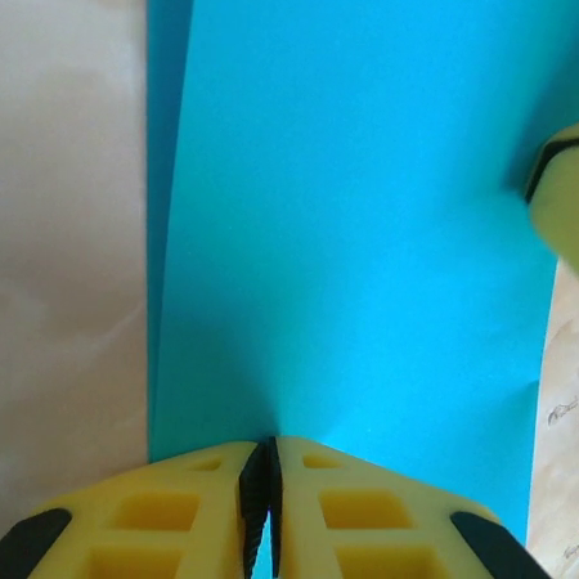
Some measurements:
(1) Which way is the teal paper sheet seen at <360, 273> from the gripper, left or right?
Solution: That's right.
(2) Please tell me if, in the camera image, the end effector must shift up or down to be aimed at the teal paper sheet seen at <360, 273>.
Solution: Go up to aim at the teal paper sheet seen at <360, 273>.
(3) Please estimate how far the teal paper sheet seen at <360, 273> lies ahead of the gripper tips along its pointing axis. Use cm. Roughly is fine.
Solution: Around 1cm to go.
